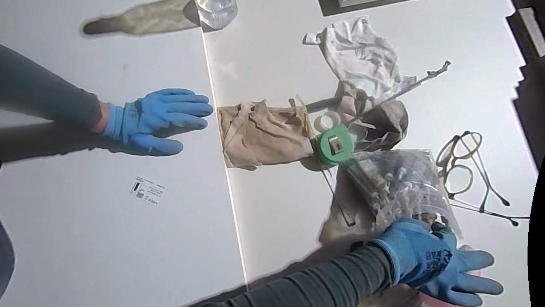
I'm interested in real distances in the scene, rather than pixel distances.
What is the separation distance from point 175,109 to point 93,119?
123 mm

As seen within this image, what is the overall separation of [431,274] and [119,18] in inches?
28.72

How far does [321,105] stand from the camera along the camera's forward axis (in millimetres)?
501

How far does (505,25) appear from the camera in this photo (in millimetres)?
564

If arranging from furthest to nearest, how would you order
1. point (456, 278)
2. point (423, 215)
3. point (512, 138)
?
point (512, 138) → point (423, 215) → point (456, 278)

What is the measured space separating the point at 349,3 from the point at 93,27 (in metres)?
0.55

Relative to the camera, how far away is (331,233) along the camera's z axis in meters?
0.45

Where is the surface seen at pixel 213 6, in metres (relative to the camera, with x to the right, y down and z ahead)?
(-0.124, -0.311, 0.534)

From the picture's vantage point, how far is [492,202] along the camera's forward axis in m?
0.46

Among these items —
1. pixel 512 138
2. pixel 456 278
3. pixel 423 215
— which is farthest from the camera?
pixel 512 138

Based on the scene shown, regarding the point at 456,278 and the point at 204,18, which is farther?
the point at 204,18

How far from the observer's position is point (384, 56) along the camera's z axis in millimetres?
532

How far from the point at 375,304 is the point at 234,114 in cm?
40.1

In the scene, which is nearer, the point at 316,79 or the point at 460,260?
the point at 460,260

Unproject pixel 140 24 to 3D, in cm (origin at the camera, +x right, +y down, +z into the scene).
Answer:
(-28.2, -27.6, 54.1)

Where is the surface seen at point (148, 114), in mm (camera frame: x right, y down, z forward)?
(-212, -67, 433)

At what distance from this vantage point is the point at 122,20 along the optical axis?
0.54m

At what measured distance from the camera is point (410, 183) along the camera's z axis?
38.3 centimetres

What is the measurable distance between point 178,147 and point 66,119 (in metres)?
0.17

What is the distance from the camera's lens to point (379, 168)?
0.43m

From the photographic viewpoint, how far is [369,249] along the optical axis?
335 mm

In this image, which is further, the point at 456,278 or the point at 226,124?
the point at 226,124

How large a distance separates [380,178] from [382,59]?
271 mm
